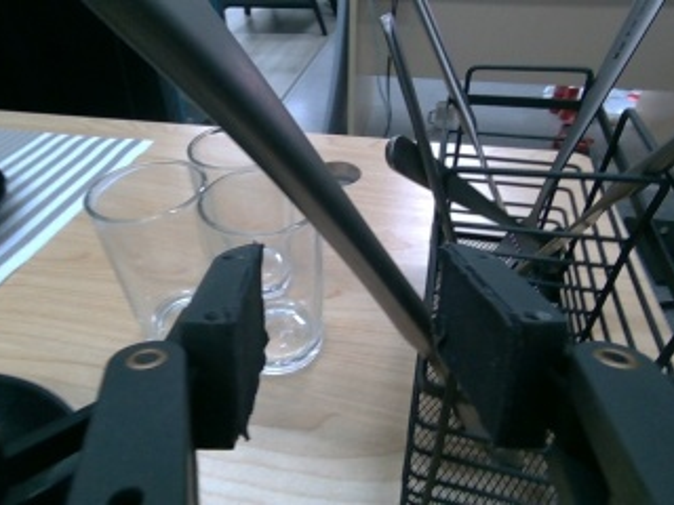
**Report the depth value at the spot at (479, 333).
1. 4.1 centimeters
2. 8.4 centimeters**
2. 8.4 centimeters

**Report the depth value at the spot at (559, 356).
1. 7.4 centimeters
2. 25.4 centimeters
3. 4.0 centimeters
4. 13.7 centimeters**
1. 7.4 centimeters

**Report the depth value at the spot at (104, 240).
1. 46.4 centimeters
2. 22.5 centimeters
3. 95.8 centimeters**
2. 22.5 centimeters

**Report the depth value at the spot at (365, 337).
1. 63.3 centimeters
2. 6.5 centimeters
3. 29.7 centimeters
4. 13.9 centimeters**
3. 29.7 centimeters

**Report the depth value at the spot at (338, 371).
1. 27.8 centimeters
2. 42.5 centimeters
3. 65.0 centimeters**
1. 27.8 centimeters

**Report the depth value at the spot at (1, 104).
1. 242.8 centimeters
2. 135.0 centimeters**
2. 135.0 centimeters

